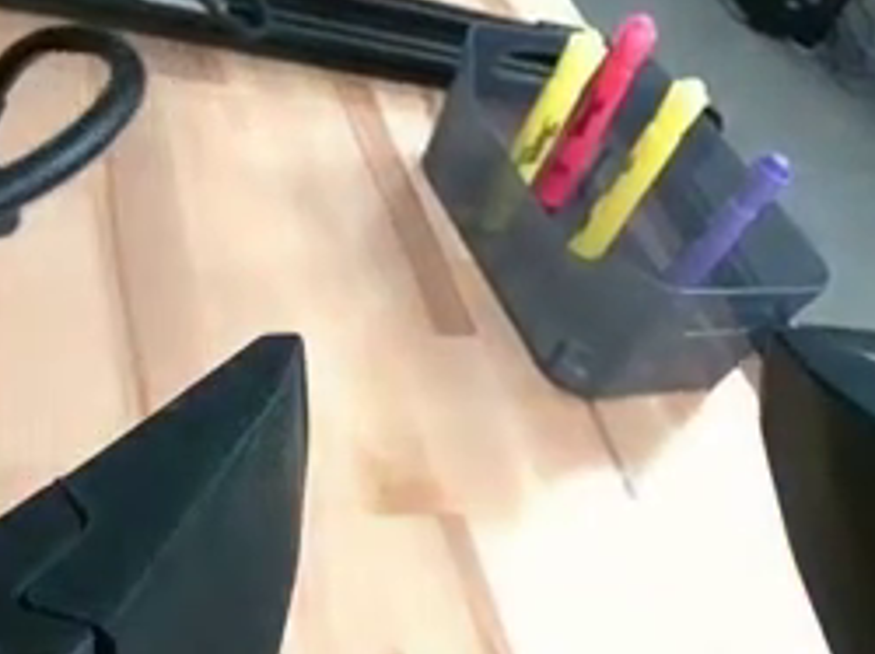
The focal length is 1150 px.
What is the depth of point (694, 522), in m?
0.505
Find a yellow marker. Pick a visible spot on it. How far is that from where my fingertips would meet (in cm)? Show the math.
Where the fingertips would meet: pixel (560, 392), depth ~ 10.9 cm
Yellow marker: pixel (586, 47), depth ~ 55.3 cm
Forward = object depth - fingertip depth = 55.3 - 10.9 = 44.4 cm
Right of the fingertips ~ 5.5 cm
Down from the fingertips ~ -9.1 cm
Distance = sqrt(forward**2 + right**2 + down**2) = sqrt(44.4**2 + 5.5**2 + (-9.1)**2) = 45.7 cm
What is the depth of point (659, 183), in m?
0.610
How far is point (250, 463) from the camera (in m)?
0.082
